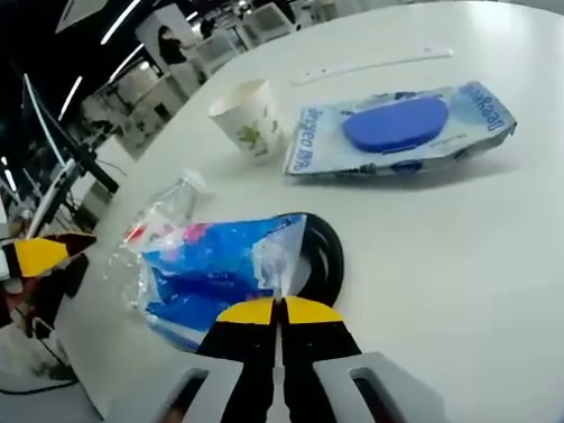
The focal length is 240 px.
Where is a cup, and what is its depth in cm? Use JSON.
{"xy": [246, 112], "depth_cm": 22.4}
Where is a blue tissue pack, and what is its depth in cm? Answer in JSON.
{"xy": [435, 129], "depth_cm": 15.9}
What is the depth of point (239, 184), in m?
0.271
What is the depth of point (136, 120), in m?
4.033
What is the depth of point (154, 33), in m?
3.905
